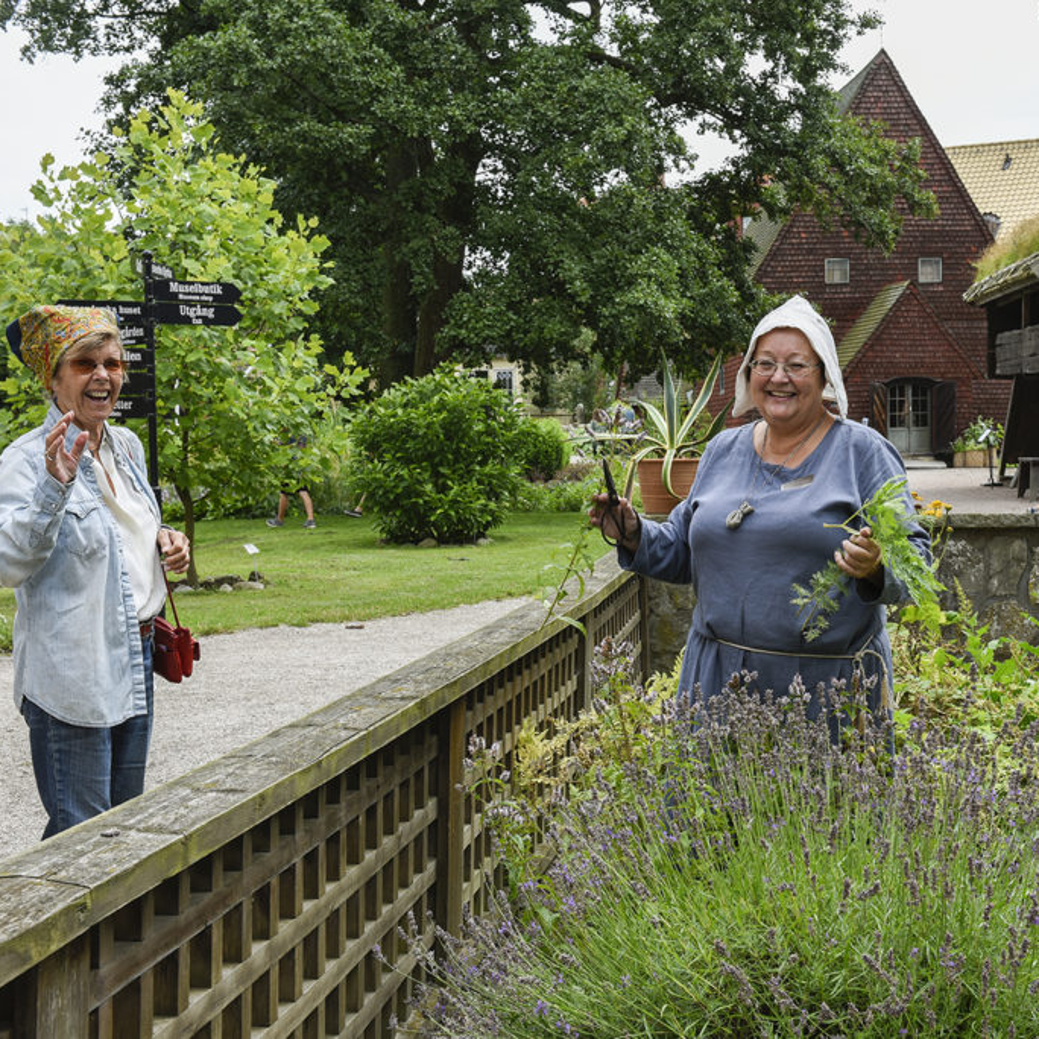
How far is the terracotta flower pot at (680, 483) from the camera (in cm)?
549.2
